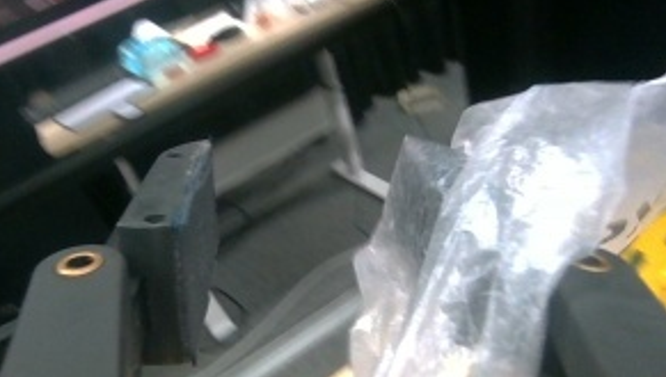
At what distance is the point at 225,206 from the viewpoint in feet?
6.57

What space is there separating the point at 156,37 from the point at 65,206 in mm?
658

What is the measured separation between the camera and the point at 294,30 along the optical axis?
3.725 ft

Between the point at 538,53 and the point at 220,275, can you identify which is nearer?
the point at 538,53

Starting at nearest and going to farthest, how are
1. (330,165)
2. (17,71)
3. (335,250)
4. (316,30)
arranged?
1. (316,30)
2. (17,71)
3. (335,250)
4. (330,165)

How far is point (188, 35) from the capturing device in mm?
1318

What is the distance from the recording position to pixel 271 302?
1.52 m

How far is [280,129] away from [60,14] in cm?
76.5

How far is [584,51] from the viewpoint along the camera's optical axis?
131.5 centimetres

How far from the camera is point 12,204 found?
797 mm

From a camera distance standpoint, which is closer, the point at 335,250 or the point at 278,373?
the point at 278,373

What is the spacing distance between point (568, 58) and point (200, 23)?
0.98 metres

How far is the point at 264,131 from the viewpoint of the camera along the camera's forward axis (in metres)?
1.71

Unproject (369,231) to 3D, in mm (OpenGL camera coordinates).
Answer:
(118, -147, -1683)

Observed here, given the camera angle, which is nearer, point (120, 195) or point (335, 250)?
point (120, 195)

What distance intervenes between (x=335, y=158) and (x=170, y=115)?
1112 millimetres

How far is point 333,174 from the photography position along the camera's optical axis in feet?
6.61

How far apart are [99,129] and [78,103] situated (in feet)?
0.64

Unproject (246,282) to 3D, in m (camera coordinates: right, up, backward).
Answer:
(-0.289, -0.310, -1.608)

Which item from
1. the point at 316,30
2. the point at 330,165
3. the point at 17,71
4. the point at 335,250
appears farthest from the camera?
the point at 330,165

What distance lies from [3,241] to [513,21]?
1608 mm

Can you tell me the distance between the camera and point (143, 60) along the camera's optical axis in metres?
1.12

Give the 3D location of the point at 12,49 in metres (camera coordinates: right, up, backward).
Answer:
(-0.791, 0.346, -1.166)
